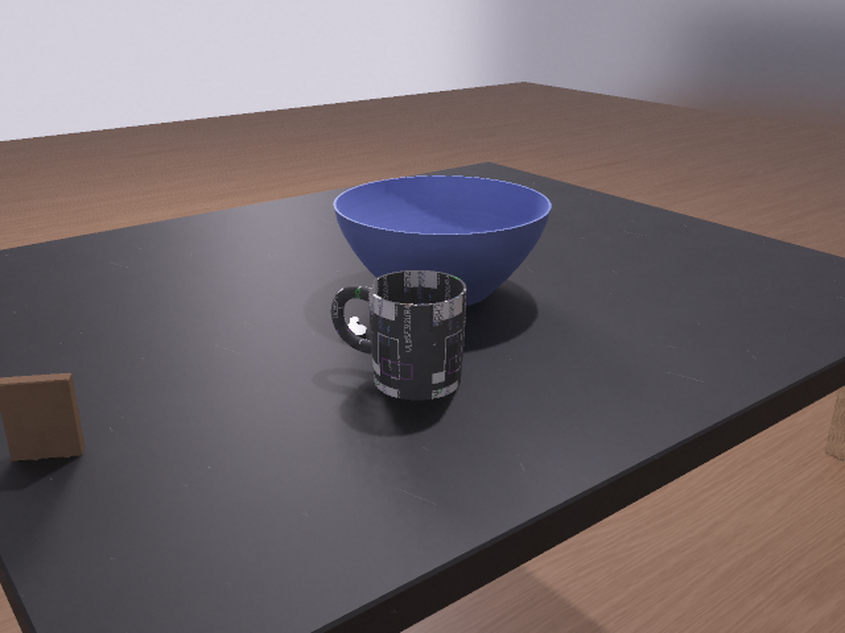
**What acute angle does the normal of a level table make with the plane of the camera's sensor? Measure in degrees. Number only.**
23

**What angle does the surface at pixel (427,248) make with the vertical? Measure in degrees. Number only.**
17

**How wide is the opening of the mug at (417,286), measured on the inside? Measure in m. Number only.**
0.07

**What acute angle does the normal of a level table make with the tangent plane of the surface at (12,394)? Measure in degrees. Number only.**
0

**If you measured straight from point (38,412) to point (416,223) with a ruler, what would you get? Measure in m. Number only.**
0.44

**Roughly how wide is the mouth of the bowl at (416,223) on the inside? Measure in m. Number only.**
0.19

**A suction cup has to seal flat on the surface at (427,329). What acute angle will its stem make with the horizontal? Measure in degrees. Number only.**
1

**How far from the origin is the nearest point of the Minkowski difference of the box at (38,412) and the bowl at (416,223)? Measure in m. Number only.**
0.27

